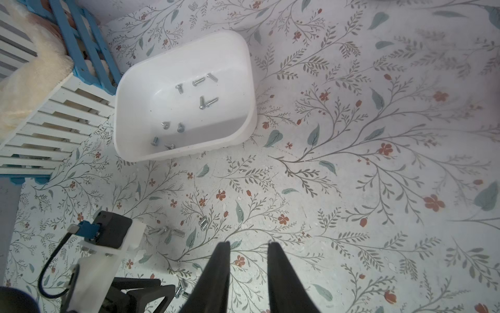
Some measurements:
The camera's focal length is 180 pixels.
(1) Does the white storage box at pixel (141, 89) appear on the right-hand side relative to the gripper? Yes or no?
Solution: No
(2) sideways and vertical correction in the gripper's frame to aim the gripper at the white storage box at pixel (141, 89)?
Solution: 210 mm to the left, 39 mm up
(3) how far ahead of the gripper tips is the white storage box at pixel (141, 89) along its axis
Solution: 290 mm
